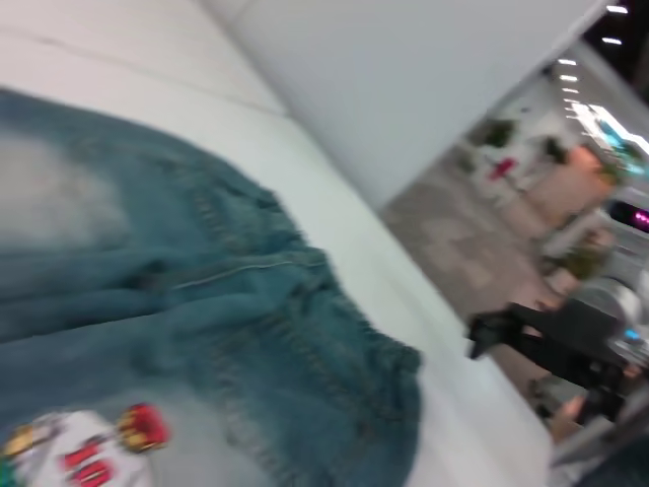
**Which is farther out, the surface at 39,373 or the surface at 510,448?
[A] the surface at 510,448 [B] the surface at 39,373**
A

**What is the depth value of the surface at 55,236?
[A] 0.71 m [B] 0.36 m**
B

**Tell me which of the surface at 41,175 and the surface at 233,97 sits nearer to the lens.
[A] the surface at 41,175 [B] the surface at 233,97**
A

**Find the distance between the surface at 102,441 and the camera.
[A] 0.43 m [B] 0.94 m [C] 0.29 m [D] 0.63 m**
C

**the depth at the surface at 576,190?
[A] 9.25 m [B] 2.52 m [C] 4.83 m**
C

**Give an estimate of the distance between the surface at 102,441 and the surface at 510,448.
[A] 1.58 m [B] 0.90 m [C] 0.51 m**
C

